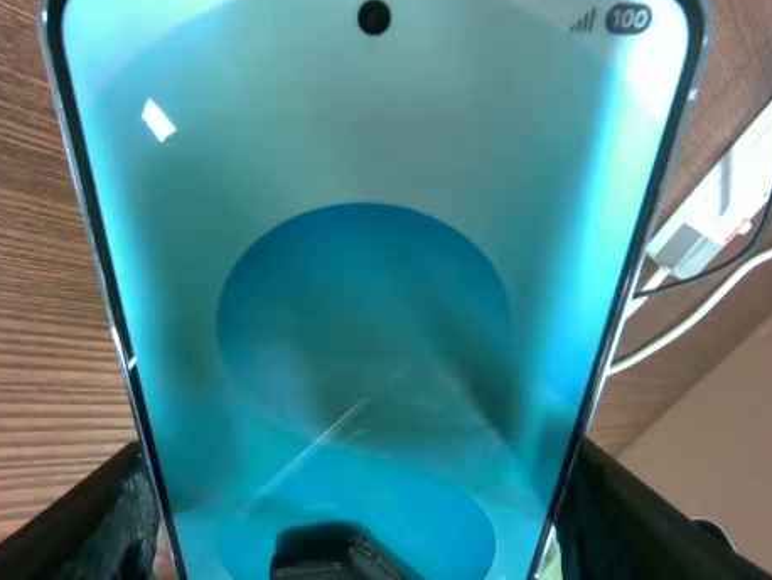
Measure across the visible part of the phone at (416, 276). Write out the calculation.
Real size: about 7.2 cm
Opposite edges: (100, 276), (636, 276)
Size in pixels = 636 - 100 = 536 px
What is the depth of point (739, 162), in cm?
32.8
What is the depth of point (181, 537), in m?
0.10
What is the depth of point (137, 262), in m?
0.07
